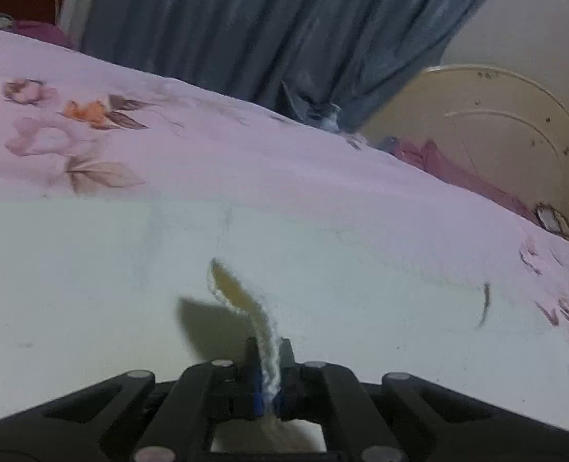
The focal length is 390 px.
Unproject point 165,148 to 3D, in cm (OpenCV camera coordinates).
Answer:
(-8.6, -6.2, 26.9)

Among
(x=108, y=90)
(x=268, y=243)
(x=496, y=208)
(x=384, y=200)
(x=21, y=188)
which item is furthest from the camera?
(x=496, y=208)

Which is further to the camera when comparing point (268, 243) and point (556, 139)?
point (556, 139)

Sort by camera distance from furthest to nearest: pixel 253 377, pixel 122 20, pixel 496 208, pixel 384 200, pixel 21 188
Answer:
1. pixel 122 20
2. pixel 496 208
3. pixel 384 200
4. pixel 21 188
5. pixel 253 377

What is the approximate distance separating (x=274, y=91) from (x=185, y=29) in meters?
0.417

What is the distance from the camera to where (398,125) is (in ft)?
5.160

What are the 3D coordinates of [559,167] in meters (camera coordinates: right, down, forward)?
(1.544, -0.381, 1.736)

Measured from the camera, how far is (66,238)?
0.575 ft

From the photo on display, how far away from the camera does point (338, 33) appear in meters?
1.323

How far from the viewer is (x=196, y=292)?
0.186 meters

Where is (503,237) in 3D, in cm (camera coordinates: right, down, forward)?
(30.7, 0.4, 47.6)

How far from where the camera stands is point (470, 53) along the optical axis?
1.392m

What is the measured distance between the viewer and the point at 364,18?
1.299 meters

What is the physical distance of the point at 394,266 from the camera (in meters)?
0.284

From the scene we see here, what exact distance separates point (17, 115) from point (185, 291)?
0.182 m

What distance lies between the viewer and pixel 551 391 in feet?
0.807

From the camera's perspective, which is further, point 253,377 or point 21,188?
point 21,188

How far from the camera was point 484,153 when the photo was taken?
1.670m

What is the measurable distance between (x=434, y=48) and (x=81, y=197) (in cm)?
154.0

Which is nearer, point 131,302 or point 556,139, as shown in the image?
point 131,302

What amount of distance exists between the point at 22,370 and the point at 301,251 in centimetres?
17.8

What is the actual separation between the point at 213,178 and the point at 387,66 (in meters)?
1.347

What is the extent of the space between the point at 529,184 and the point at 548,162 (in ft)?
0.572
